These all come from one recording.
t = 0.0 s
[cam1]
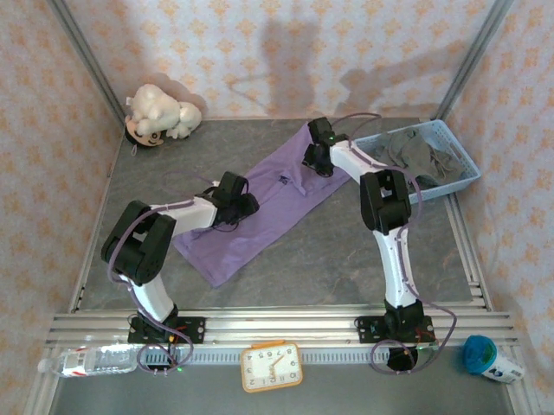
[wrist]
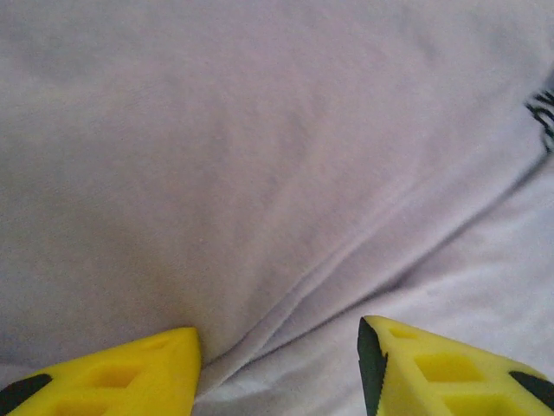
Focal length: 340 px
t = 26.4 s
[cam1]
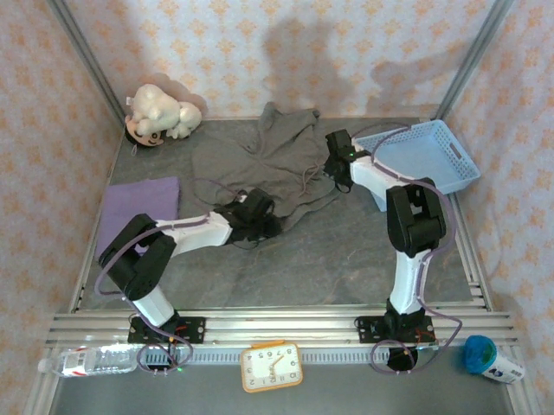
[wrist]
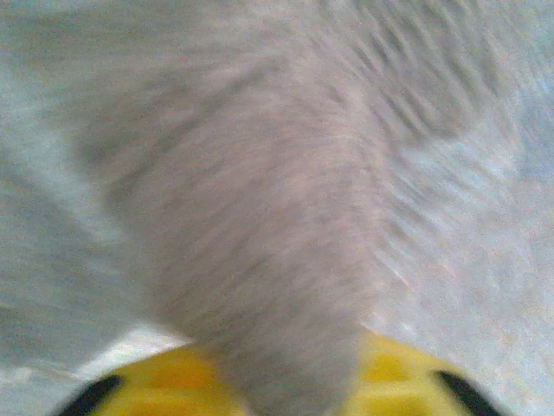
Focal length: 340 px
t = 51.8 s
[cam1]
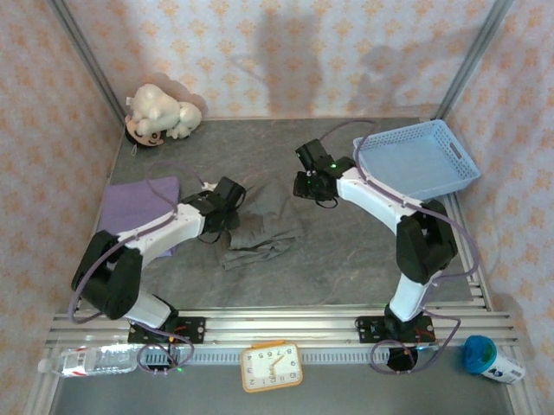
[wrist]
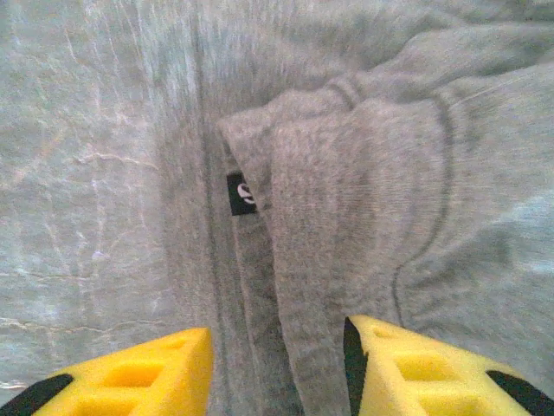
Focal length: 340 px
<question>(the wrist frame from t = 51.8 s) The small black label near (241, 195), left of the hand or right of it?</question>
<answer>Left</answer>
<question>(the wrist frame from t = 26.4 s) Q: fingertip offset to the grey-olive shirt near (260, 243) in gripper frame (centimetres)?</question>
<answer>Left 0.4 centimetres, up 2.7 centimetres, forward 0.4 centimetres</answer>
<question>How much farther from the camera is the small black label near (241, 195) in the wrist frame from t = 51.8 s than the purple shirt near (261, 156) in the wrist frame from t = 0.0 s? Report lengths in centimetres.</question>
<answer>5.0 centimetres</answer>
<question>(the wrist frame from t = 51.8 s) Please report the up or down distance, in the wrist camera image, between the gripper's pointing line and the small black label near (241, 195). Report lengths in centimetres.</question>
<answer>Up 1.1 centimetres</answer>
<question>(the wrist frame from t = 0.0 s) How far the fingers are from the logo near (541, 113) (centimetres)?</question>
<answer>16.5 centimetres</answer>
